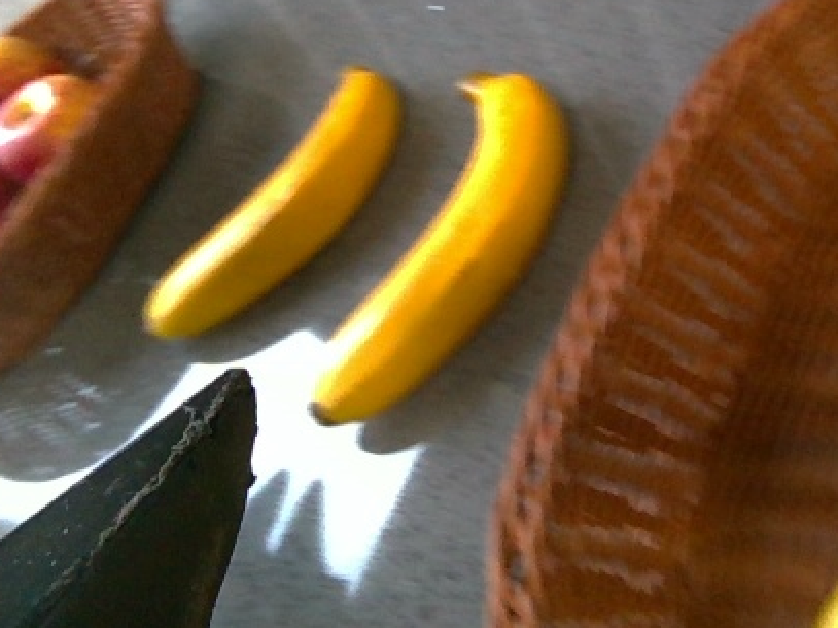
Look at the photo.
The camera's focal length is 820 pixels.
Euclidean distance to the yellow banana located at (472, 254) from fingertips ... 0.24 m.
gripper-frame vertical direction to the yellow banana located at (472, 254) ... Down.
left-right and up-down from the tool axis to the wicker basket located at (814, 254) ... Right by 0.09 m; down by 0.09 m.
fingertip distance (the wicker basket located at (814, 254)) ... 0.22 m.
